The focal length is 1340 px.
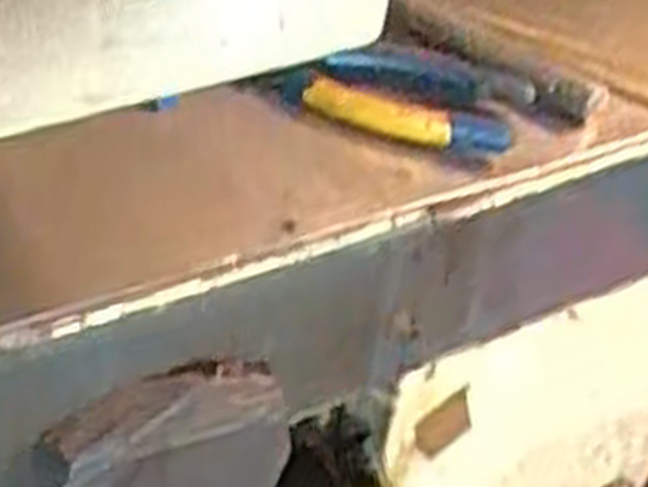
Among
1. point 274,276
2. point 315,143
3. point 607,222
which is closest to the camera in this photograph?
point 274,276

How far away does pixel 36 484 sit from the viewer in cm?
44.9

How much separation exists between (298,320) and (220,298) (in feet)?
0.134

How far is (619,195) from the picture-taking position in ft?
1.874

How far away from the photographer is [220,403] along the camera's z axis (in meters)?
0.450

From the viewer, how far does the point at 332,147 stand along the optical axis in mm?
518

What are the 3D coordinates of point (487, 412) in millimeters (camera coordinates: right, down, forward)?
(70, 74, 601)

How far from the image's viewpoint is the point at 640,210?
1.923 feet

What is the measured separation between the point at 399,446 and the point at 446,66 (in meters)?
0.157

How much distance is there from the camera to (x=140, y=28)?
355 mm

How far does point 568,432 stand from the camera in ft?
2.146

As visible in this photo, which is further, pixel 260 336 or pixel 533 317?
pixel 533 317

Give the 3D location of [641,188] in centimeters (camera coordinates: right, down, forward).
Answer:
(12.7, -2.2, 57.7)

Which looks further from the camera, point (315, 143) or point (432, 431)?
point (432, 431)

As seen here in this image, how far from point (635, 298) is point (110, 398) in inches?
10.68

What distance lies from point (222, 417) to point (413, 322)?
0.108m

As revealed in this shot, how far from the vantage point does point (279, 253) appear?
0.468m

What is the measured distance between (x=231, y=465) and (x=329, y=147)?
12.9cm

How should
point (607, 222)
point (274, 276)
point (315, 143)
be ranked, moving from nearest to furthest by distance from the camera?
point (274, 276) → point (315, 143) → point (607, 222)

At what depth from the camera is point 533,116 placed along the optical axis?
21.45 inches

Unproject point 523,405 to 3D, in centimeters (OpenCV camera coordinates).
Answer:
(8.8, 7.2, 61.8)

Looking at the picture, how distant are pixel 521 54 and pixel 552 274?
90 mm

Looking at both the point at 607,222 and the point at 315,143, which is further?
the point at 607,222
